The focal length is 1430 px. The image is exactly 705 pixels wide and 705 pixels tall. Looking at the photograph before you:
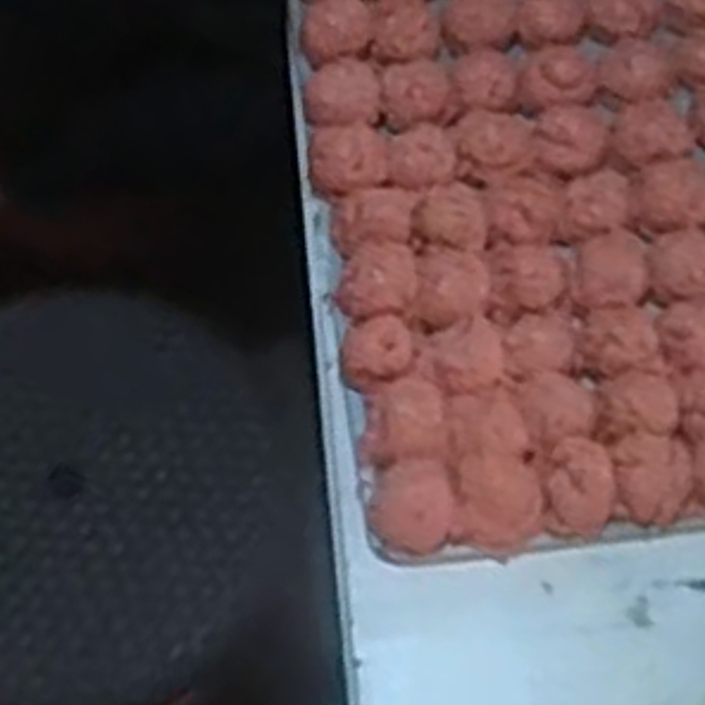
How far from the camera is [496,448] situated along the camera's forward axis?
2.343 ft

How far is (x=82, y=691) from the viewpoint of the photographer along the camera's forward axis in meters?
0.921

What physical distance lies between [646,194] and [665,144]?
37 millimetres

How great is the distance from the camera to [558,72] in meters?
0.833

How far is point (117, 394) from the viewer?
100.9 centimetres

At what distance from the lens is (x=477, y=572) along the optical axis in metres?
0.720

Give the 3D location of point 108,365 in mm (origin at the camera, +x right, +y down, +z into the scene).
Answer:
(-172, 9, 1016)

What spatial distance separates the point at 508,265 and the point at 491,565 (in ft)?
0.523

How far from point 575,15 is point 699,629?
0.382m

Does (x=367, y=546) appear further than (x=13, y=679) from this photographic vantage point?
No

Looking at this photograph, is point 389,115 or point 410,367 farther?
point 389,115

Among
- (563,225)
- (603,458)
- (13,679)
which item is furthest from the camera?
(13,679)

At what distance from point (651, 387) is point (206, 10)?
756mm

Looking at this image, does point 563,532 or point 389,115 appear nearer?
point 563,532

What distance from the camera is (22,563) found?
0.958 meters

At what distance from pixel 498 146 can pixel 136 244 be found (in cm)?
67.3

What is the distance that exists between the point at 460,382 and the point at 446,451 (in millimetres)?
43

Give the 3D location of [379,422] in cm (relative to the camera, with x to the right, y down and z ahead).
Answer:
(1.4, 3.5, 73.2)

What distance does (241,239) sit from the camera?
1.394m

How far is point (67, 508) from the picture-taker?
3.200ft

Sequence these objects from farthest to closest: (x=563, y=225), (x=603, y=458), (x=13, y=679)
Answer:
(x=13, y=679)
(x=563, y=225)
(x=603, y=458)

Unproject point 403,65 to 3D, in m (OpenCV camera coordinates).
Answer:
(0.030, -0.170, 0.838)

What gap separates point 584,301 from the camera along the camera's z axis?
2.519 ft
